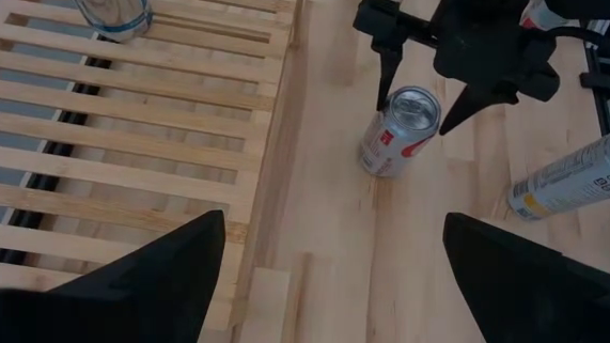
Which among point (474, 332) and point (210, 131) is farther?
point (474, 332)

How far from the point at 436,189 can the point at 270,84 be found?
10.80 inches

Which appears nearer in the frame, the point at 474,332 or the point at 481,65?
the point at 481,65

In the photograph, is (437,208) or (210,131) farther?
(437,208)

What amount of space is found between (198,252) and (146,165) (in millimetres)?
329

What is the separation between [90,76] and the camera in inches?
11.07

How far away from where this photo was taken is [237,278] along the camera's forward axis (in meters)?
0.235

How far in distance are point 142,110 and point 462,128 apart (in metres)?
0.414

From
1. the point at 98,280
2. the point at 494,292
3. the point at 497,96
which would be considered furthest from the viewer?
the point at 497,96

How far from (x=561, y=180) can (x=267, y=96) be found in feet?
1.071

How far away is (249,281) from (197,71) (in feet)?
0.769

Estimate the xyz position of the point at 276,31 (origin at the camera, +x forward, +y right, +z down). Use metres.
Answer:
(0.313, -0.026, -0.127)

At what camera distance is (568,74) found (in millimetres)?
543

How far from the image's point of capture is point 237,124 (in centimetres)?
27.7

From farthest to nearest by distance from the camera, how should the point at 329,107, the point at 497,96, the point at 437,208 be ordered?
the point at 329,107 → the point at 437,208 → the point at 497,96

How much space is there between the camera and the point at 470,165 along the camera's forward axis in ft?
1.538

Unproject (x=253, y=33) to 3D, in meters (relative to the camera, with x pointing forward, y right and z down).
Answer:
(0.313, -0.046, -0.125)

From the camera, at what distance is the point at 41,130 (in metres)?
0.260

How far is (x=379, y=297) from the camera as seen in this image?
0.397 meters

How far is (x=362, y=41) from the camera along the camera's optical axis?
53.2 cm

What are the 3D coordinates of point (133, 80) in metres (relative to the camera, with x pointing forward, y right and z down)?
(0.282, -0.139, -0.074)

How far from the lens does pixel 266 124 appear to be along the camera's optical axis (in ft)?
0.916

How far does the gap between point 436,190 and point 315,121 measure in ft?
0.609
